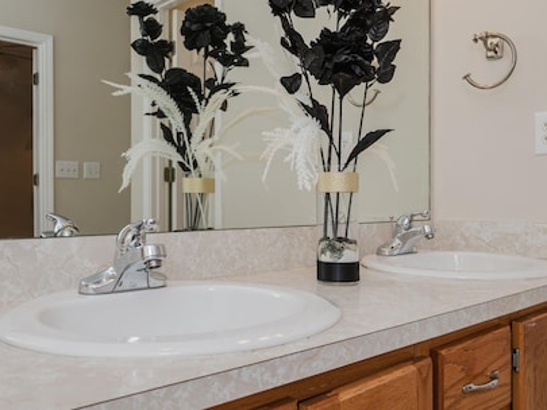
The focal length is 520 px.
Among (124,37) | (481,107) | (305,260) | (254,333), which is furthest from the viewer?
(481,107)

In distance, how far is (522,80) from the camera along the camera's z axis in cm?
148

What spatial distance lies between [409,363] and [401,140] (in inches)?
41.2

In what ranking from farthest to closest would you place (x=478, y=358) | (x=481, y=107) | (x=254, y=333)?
(x=481, y=107), (x=478, y=358), (x=254, y=333)

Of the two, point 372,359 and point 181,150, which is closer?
point 372,359

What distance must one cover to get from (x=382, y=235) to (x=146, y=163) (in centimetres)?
77

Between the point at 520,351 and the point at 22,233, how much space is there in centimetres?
93

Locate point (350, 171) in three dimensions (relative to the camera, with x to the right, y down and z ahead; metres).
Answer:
(0.16, -0.07, 1.10)

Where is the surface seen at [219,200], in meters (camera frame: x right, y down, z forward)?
(-0.12, -0.01, 1.19)

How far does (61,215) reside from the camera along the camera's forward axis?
0.97 m

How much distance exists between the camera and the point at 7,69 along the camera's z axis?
0.92m

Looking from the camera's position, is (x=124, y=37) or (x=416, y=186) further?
(x=416, y=186)

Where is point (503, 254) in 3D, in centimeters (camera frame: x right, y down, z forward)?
(68, 14, 151)

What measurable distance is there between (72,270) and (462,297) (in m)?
0.70

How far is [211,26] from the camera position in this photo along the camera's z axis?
47.1 inches

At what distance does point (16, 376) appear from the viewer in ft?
1.67

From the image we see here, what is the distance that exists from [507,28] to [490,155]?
38 cm

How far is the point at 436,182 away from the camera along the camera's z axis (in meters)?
1.72

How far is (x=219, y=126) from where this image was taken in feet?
3.94

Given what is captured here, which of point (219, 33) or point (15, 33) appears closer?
point (15, 33)

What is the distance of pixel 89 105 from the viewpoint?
1.02 m

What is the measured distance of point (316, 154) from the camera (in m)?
1.11

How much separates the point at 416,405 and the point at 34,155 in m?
0.77
